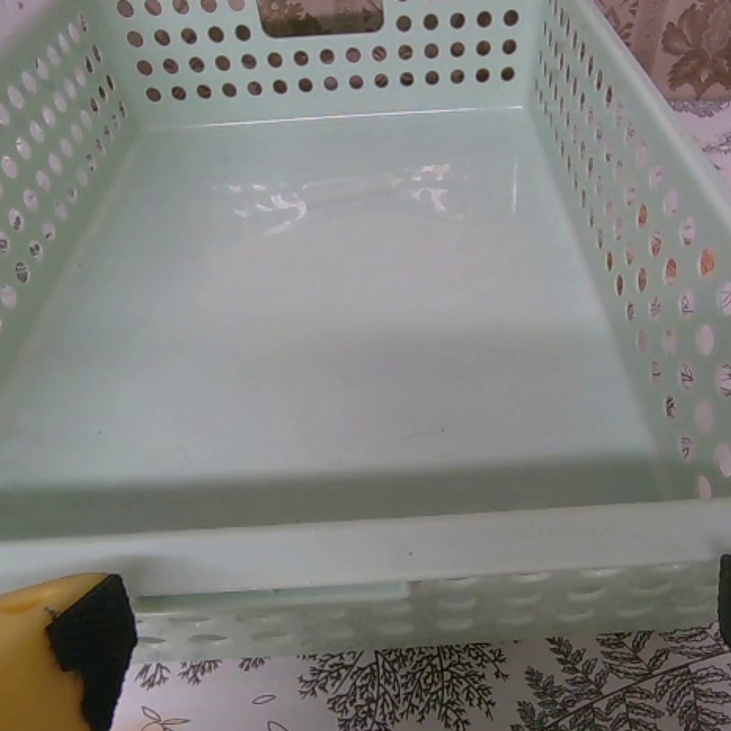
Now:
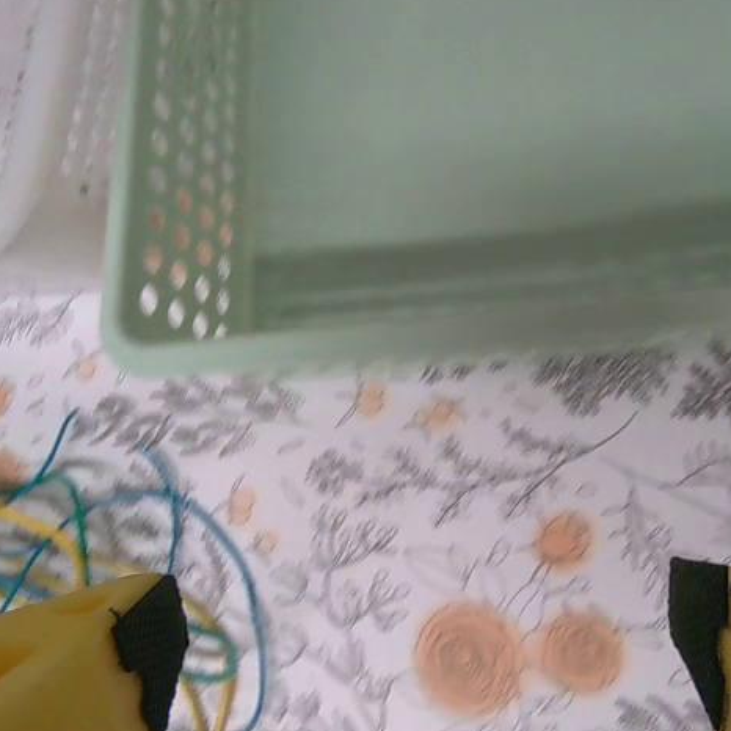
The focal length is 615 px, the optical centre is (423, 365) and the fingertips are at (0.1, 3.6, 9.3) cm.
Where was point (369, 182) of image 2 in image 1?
[144, 412]
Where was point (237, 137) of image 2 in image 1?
out of view
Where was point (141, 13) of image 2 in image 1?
out of view
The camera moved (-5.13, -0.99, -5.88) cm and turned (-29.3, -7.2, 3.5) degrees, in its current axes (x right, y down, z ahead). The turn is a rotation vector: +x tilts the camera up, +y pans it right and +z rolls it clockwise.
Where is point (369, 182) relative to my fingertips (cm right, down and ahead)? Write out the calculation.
In image 1: (144, 412)
Lens distortion: small
Without the rotation = (144, 412) rotated by (29.3, 7.2, -3.5) degrees = (207, 101)
Parallax in x = 207 - 369 = -162 px
Pixels from centre = 207 - 423 = -216 px
Depth = (focal length * move right - pixels from centre * move ahead) / parallax = (615 * (-5.13) - (-216) * (-5.88)) / (-162) = (-3154.95 - 1270.08) / (-162) = -4425.03 / (-162) = 27.3 cm
Right of the camera = (x - centre x) * depth / focal length = (369 - 423) * 27.3 / 615 = -2.4 cm
Down from the camera = (y - centre y) * depth / focal length = (182 - 365) * 27.3 / 615 = -8.1 cm
From the fingertips = (right, down, depth) - fingertips = (-2.4, -8.1, 27.3) - (0.1, 3.6, 9.3) = (-2.5, -11.7, 18.0) cm
If I closed now, would that point be between the fingertips? no
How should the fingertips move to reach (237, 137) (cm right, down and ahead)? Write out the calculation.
In image 1: out of view, so can't triangulate
Depth ~ 27.4 cm
Right of the camera = (x - centre x) * depth / focal length = (237 - 423) * 27.4 / 615 = -8.3 cm
Down from the camera = (y - centre y) * depth / focal length = (137 - 365) * 27.4 / 615 = -10.2 cm
From the fingertips = (right, down, depth) - fingertips = (-8.3, -10.2, 27.4) - (0.1, 3.6, 9.3) = (-8.4, -13.8, 18.1) cm
If I closed now, would that point be between the fingertips? no
